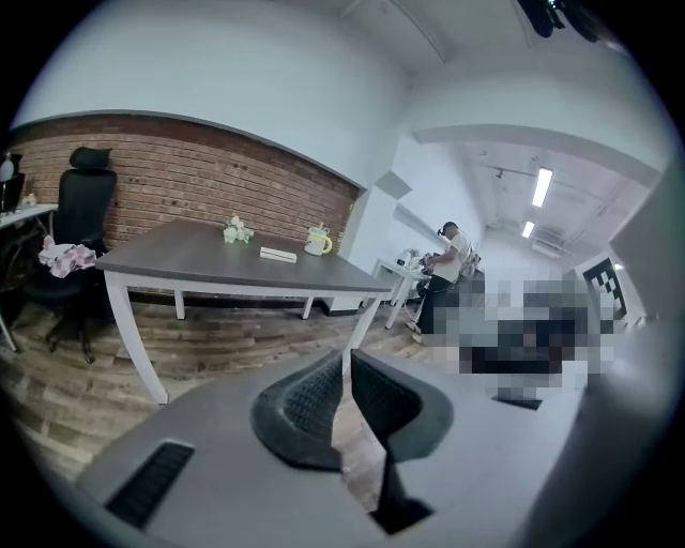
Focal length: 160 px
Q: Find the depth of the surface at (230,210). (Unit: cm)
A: 100.9 centimetres.
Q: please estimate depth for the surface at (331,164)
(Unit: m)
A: 1.168 metres.
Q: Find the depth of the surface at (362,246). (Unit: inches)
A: 63.6 inches.
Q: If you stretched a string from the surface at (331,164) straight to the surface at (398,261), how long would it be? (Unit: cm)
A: 167.3 centimetres.
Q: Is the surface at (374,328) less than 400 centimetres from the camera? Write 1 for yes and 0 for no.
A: 1
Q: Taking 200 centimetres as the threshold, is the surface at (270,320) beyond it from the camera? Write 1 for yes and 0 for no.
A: 0
